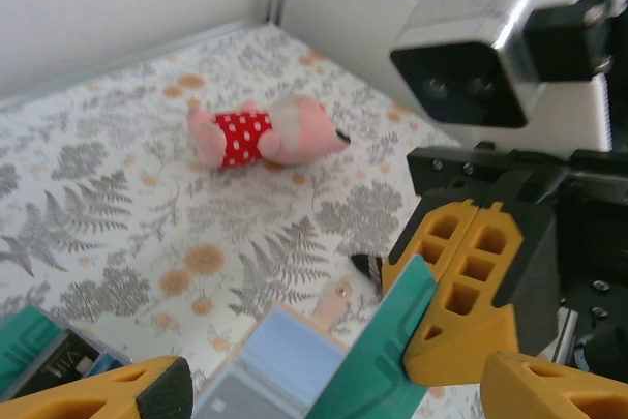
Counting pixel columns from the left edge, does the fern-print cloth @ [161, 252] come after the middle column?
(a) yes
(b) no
(b)
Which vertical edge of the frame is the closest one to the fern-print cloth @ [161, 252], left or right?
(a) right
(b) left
(b)
